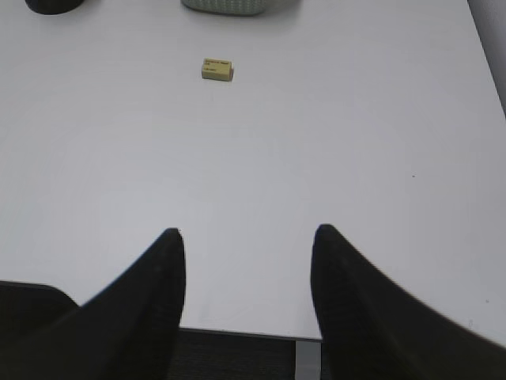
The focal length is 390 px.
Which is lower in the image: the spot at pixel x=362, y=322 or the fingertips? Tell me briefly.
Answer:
The spot at pixel x=362, y=322 is lower in the image.
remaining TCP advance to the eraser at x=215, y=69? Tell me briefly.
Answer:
34.6 cm along the approach axis.
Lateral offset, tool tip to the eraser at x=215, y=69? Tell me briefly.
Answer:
From here, 3.3 cm left.
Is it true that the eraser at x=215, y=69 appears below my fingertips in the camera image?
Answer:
No.
